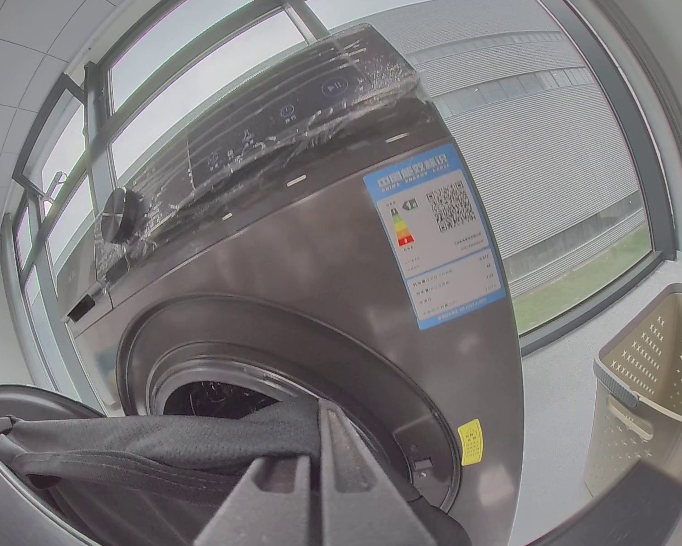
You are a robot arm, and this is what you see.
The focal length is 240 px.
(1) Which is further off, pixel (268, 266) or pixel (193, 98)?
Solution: pixel (193, 98)
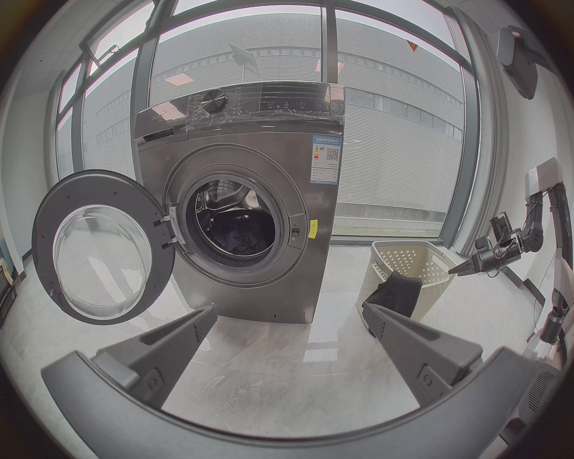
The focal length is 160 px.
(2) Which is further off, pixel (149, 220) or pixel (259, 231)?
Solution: pixel (259, 231)
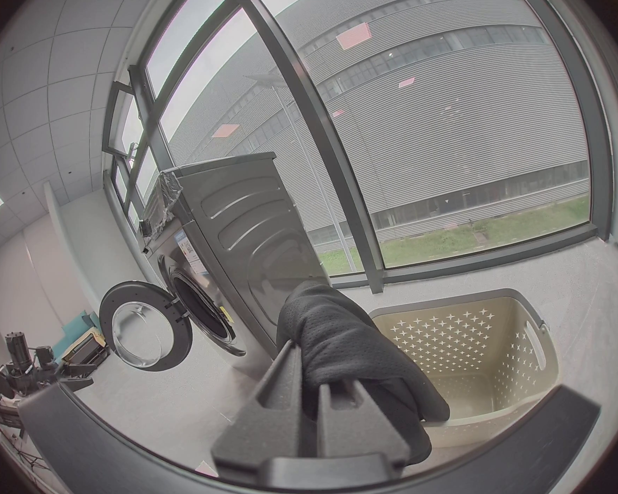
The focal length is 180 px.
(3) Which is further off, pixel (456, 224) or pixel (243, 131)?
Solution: pixel (243, 131)
